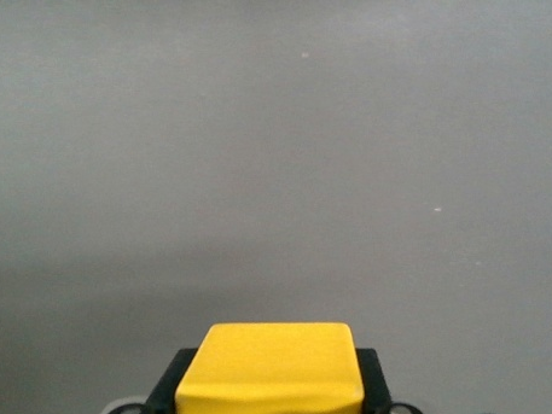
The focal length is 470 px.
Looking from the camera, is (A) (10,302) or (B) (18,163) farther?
(A) (10,302)

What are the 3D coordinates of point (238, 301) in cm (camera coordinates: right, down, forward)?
(-4.6, 11.8, 58.4)

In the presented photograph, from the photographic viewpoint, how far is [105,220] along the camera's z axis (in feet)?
1.874

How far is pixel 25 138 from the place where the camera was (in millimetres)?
554

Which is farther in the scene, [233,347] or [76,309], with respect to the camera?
[76,309]

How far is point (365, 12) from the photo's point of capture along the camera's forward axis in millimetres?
500

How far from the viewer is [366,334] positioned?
0.585 meters

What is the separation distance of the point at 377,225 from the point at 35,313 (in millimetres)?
446

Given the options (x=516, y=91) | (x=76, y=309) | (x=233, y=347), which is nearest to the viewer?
(x=233, y=347)

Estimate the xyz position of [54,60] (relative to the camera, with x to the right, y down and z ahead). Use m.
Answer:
(-0.246, -0.163, 0.532)

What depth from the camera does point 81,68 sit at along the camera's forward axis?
1.746 feet

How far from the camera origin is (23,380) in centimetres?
62.9

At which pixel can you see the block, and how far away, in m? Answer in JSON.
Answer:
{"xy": [267, 404], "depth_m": 0.122}

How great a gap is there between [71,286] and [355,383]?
1.797 feet

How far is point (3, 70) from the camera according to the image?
53.8cm

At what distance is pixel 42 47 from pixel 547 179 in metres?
0.592

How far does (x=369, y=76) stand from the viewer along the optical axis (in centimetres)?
51.4

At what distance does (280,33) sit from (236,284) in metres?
0.298
